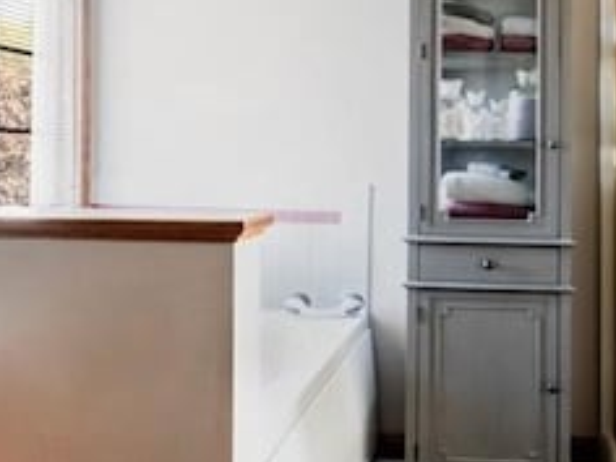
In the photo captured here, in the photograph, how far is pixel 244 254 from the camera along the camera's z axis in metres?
1.42

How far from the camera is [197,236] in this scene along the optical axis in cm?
138

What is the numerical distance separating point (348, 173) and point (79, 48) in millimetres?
1085

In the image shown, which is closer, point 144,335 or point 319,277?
point 144,335

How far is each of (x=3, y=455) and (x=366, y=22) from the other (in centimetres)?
193

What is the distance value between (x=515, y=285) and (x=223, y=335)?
49.7 inches

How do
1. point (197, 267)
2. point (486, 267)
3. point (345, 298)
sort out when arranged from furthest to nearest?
1. point (345, 298)
2. point (486, 267)
3. point (197, 267)

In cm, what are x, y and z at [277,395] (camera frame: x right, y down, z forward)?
(-5, 39, 194)

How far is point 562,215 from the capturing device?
7.64 feet

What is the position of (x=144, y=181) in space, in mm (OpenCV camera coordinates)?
(-583, -203, 3121)

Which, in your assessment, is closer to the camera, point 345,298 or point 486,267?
point 486,267

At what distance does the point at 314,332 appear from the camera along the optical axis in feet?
8.57

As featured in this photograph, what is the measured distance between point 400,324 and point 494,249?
2.19ft

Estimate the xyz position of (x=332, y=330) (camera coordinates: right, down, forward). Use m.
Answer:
(0.10, 0.32, 2.64)

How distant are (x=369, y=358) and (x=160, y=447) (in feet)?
4.90

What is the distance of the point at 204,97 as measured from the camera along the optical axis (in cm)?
304

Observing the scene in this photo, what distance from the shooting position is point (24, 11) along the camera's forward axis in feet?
9.49

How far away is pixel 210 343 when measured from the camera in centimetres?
140

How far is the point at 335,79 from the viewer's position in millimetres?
2912

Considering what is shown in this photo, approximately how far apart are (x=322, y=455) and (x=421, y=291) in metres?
0.60

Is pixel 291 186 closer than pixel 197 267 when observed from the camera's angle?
No

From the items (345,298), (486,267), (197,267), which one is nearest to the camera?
(197,267)

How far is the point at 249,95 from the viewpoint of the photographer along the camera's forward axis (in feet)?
9.84
